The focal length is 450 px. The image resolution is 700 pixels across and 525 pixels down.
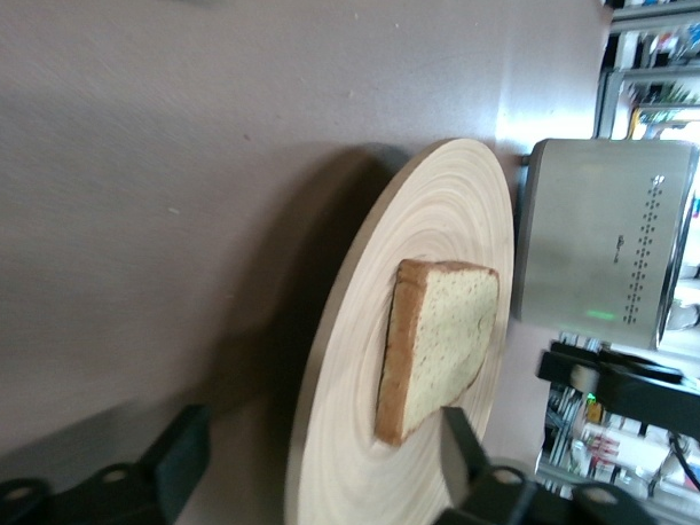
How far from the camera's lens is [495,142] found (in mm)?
444

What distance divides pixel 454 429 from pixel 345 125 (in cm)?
15.5

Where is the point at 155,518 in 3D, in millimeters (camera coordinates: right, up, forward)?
(-38, -50, 85)

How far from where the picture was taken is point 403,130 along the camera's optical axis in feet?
0.916

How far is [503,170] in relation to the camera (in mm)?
485

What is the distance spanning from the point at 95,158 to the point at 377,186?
16.2cm

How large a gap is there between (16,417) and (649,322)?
0.569m

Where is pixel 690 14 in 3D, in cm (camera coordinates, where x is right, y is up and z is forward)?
(65.1, 47.5, 85.0)

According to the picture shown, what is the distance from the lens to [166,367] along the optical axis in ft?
0.513

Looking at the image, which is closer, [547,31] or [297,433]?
[297,433]

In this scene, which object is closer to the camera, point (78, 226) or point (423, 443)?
point (78, 226)

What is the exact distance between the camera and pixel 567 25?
2.174 feet

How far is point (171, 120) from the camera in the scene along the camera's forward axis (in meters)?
0.144

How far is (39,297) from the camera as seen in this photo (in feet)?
0.391

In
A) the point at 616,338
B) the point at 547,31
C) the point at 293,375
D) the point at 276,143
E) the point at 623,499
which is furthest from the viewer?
the point at 547,31

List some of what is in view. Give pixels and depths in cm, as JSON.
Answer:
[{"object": "plate", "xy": [440, 219], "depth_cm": 26.8}, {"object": "toaster", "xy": [602, 240], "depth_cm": 50.3}]

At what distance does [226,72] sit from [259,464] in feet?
0.559

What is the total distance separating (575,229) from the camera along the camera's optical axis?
51.6 cm
